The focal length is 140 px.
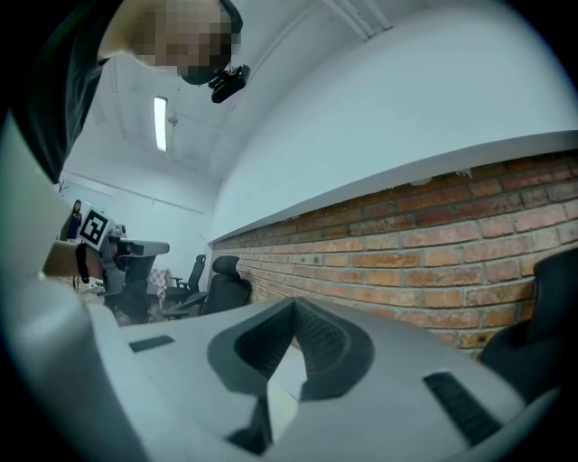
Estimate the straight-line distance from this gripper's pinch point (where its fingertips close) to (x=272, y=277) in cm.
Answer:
78.5

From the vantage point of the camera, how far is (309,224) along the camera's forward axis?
69.9 cm

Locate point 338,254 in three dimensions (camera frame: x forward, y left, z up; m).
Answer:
(0.530, -0.192, -0.102)

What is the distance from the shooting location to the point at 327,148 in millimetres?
519

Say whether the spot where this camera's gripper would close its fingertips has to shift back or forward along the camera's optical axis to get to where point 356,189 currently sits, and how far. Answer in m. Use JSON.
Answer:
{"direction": "forward", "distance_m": 0.317}

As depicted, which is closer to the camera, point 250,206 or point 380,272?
point 380,272

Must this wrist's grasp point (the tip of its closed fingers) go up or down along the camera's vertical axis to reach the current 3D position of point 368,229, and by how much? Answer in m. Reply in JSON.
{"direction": "up", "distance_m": 0.051}

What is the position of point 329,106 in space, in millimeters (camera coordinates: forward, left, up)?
(583, -212, 678)

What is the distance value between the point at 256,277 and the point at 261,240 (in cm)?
29.3

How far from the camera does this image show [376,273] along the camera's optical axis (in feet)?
1.307

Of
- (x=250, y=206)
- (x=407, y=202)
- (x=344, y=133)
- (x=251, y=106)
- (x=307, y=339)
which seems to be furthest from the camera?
(x=251, y=106)

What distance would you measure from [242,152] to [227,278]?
7.134 feet

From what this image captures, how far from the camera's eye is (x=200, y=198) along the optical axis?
3.066 m

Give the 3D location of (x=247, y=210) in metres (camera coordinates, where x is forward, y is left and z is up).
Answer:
(1.078, 0.349, 0.150)

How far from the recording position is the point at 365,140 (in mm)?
380

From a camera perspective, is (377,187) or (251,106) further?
(251,106)

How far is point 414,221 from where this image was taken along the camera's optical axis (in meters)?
0.339

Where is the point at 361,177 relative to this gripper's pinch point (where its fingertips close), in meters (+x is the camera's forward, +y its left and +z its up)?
(0.262, -0.220, 0.209)

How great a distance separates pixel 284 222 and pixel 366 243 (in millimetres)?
541

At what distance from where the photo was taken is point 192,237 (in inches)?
109.68

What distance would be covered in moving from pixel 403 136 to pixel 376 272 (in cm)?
42.9

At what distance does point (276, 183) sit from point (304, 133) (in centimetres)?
34.7

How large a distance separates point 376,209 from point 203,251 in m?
3.438

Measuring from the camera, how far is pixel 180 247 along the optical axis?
2568mm

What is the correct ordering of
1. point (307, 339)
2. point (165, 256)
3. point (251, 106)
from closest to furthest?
point (307, 339)
point (251, 106)
point (165, 256)

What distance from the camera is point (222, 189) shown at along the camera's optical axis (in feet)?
9.191
